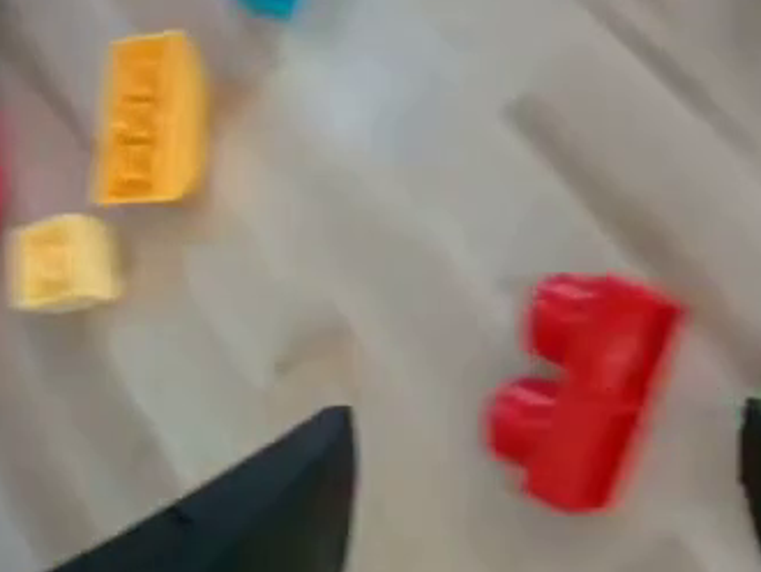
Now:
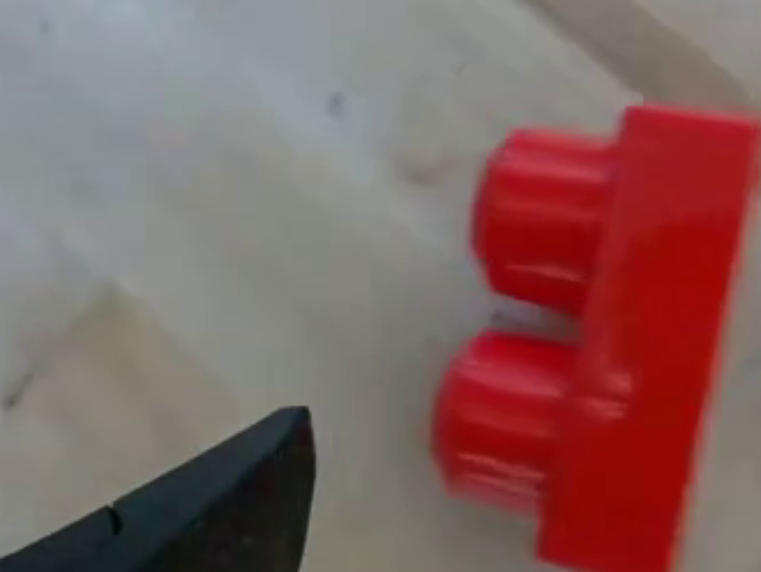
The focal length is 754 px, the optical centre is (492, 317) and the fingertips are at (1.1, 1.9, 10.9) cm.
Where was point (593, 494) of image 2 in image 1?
[558, 461]
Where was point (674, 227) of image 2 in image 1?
[615, 335]
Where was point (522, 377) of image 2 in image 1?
[533, 400]
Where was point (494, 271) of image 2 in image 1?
[531, 343]
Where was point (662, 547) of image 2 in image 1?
[599, 491]
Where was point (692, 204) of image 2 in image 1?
[624, 326]
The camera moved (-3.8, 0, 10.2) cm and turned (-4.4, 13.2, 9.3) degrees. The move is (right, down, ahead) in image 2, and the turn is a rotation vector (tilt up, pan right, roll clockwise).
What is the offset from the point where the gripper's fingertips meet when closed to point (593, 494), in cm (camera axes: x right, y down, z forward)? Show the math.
In image 1: (558, 461)
Lens distortion: small
Corrected for the turn = (558, 461) rotated by (4.4, -13.2, -9.3) degrees = (402, 404)
Shift in x = 402 − 593 = -191 px
Pixels from centre = 402 − 492 = -90 px
Depth = (focal length × move right − pixels from centre × move ahead) / shift = (754 × (-3.8) − (-90) × 10.2) / (-191) = (-2865.2 − (-918)) / (-191) = -1947.2 / (-191) = 10.2 cm
Right of the camera = (x − centre x) × depth / focal length = (593 − 492) × 10.2 / 754 = 1.4 cm
Down from the camera = (y − centre y) × depth / focal length = (494 − 317) × 10.2 / 754 = 2.4 cm
From the fingertips = (right, down, depth) − fingertips = (1.4, 2.4, 10.2) − (1.1, 1.9, 10.9) = (0.3, 0.5, -0.7) cm
Would closing now pinch that exact spot? yes
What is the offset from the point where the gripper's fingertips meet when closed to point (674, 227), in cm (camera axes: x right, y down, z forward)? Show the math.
In image 1: (615, 335)
Lens distortion: small
Corrected for the turn = (615, 335) rotated by (4.4, -13.2, -9.3) degrees = (437, 271)
Shift in x = 437 − 674 = -237 px
Pixels from centre = 437 − 492 = -55 px
Depth = (focal length × move right − pixels from centre × move ahead) / shift = (754 × (-3.8) − (-55) × 10.2) / (-237) = (-2865.2 − (-561)) / (-237) = -2304.2 / (-237) = 9.7 cm
Right of the camera = (x − centre x) × depth / focal length = (674 − 492) × 9.7 / 754 = 2.3 cm
Down from the camera = (y − centre y) × depth / focal length = (227 − 317) × 9.7 / 754 = -1.2 cm
From the fingertips = (right, down, depth) − fingertips = (2.3, -1.2, 9.7) − (1.1, 1.9, 10.9) = (1.2, -3.1, -1.2) cm
Would closing now pinch that exact spot? no
